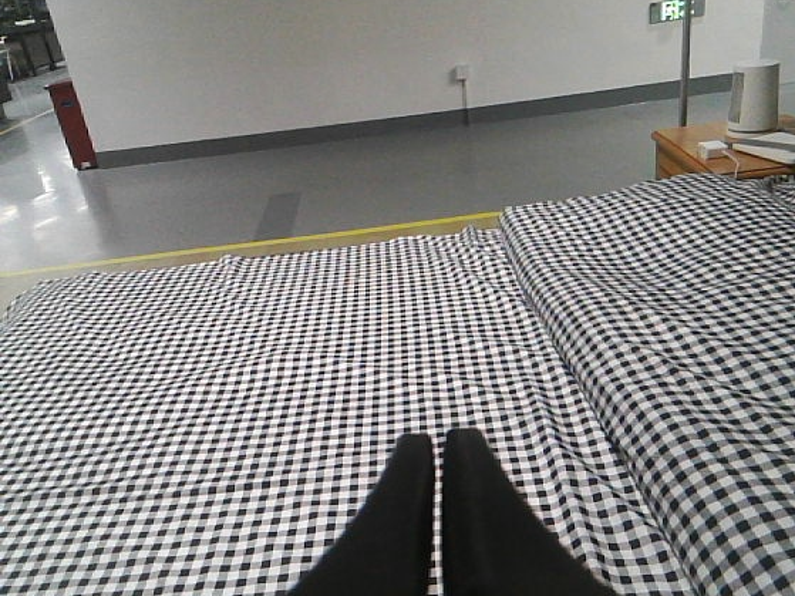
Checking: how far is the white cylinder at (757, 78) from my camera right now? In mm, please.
1797 mm
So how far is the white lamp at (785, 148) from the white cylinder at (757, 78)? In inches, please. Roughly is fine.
9 in
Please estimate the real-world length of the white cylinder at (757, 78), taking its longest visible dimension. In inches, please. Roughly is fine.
7 in
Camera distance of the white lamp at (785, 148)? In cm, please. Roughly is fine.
171 cm
